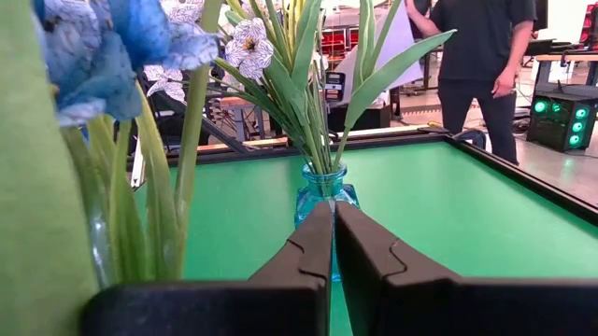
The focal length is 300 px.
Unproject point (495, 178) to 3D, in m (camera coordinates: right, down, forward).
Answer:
(0.353, 0.022, 0.537)

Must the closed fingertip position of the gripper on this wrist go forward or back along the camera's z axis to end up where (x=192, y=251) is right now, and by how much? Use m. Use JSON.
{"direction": "forward", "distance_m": 0.299}

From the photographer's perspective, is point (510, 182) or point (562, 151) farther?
point (562, 151)

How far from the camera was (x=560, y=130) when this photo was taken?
2854 mm

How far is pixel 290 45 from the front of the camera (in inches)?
9.60

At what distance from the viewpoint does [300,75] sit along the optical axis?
0.25 meters

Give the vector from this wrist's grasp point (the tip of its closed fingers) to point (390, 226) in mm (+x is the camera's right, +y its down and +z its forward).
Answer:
(117, 65, 313)

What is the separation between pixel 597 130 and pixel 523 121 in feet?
1.96

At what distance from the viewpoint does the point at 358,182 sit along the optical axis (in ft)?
1.87

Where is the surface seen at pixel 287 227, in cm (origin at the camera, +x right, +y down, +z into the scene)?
(-1.6, 8.9, 44.7)

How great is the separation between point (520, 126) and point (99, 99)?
4.17 m

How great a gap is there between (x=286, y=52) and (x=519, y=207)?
1.373ft

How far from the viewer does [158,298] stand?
0.113 ft

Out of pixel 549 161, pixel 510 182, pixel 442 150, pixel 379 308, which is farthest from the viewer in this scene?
pixel 549 161

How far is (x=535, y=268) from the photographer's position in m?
0.33

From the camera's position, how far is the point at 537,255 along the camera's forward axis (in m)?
0.34

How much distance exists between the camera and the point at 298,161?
723 millimetres

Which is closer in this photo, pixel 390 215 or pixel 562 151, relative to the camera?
pixel 390 215

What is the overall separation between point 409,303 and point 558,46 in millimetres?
4262

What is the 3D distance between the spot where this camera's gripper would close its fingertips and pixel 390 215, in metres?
0.36

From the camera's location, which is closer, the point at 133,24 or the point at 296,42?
the point at 133,24

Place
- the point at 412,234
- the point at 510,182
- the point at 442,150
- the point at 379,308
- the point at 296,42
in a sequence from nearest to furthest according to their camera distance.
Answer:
1. the point at 379,308
2. the point at 296,42
3. the point at 412,234
4. the point at 510,182
5. the point at 442,150

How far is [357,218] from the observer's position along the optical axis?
0.09m

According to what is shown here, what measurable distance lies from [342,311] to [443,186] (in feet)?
1.08

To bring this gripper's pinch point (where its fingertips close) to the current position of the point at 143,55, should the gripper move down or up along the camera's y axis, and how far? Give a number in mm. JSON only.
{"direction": "up", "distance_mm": 46}

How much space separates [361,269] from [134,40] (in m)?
0.08

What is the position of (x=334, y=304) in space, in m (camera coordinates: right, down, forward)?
(0.036, 0.136, 0.298)
